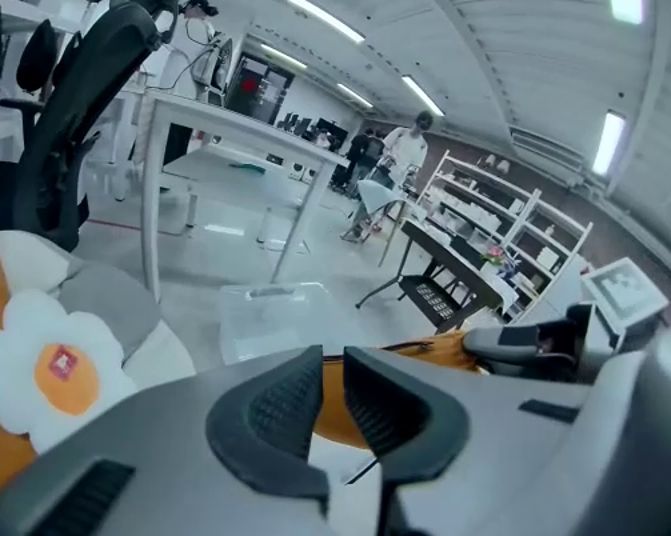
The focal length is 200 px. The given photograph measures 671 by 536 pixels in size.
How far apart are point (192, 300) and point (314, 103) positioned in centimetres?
578.3

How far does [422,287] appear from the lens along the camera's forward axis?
1.270 meters

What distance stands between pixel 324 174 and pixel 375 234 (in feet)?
4.808

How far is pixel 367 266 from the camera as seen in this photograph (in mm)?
1943

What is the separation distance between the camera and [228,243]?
1.245 m

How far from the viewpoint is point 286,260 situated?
76.1cm

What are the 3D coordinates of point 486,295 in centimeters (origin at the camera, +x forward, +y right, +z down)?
(74.2, 63.4, 12.6)

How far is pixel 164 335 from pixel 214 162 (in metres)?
0.648

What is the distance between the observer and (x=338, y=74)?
3.678m

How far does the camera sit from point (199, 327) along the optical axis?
73.6 cm

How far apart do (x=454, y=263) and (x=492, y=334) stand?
801mm

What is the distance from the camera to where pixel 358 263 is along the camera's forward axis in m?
1.898

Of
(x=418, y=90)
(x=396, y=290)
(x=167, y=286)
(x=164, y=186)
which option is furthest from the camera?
(x=418, y=90)

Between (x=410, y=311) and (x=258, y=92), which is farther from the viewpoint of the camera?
(x=258, y=92)

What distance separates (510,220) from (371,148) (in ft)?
9.673

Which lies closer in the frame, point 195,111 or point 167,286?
point 195,111

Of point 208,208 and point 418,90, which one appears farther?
point 418,90

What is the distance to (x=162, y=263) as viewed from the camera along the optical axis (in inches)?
33.35

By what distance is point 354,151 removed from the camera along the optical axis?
3.989m

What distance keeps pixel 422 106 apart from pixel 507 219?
308.8cm

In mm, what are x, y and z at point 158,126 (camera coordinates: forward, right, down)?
(337, -458, -355)

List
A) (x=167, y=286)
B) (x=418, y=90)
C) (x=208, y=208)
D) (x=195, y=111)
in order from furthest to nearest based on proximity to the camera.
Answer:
(x=418, y=90), (x=208, y=208), (x=167, y=286), (x=195, y=111)

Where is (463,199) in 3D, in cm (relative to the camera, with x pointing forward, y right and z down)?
(339.8, 249.5, -129.0)
